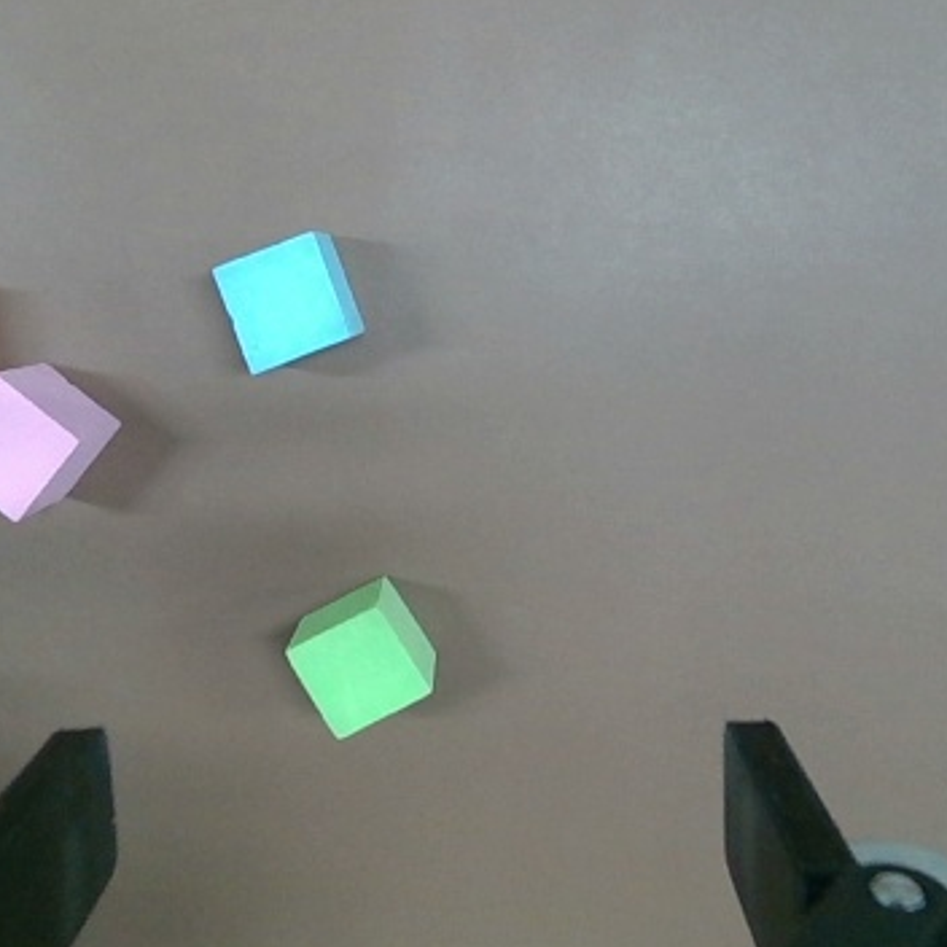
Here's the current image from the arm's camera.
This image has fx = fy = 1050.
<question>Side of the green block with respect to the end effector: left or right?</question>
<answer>Left</answer>
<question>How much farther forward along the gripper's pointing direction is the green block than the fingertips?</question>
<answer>0.395m</answer>
